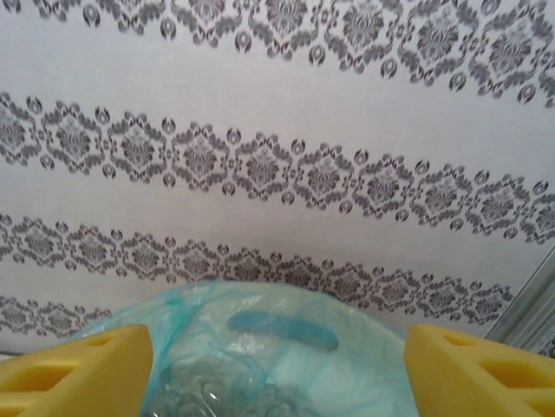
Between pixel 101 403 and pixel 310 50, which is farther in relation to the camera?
pixel 310 50

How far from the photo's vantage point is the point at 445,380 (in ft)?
0.242

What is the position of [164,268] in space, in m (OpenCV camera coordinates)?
(-0.133, 0.067, 0.400)

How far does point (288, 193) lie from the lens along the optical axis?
342 millimetres

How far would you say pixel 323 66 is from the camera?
0.278 metres

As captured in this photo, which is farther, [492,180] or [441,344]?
[492,180]

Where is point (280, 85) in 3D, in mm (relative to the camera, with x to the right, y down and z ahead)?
(2, -106, 287)

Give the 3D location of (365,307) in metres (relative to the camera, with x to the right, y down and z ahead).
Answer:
(0.110, 0.120, 0.426)

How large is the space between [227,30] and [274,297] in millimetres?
209

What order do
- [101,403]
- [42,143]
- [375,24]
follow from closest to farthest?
[101,403] < [375,24] < [42,143]

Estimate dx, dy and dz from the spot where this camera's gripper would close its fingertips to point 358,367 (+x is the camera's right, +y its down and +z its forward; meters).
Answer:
(0.061, 0.082, 0.164)

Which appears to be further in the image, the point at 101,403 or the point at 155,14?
the point at 155,14

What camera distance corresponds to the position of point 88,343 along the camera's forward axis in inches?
3.07

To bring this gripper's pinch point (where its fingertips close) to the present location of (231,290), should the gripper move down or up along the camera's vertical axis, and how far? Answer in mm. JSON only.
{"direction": "down", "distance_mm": 22}

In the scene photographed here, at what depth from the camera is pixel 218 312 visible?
9.88 inches

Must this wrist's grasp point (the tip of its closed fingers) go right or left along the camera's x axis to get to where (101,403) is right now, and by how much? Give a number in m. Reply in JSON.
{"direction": "left", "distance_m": 0.037}

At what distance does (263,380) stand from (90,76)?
0.294 metres

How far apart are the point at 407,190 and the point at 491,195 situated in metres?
0.084

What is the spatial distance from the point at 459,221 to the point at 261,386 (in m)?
0.253

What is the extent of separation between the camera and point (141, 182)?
0.339 metres

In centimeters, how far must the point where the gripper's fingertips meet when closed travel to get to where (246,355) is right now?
19.9

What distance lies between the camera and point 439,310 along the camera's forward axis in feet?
1.392

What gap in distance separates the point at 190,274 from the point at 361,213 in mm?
209

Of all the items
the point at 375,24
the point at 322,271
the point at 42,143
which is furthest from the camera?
the point at 322,271

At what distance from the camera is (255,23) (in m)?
0.262

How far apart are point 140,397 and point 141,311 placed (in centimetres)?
14.0

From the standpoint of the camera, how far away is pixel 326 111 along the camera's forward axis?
298 mm
